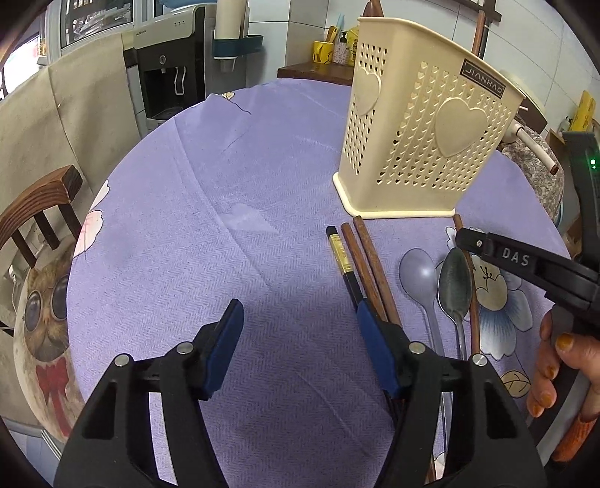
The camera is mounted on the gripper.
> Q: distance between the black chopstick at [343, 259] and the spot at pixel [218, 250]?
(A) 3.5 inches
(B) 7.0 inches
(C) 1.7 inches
A
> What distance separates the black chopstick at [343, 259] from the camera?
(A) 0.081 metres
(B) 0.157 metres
B
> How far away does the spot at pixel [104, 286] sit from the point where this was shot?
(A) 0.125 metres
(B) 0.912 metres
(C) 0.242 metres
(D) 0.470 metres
A
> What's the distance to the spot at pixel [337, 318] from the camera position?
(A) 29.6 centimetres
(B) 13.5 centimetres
B
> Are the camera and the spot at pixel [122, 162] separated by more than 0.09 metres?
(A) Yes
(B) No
A
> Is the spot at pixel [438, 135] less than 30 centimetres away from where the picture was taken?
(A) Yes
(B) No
A
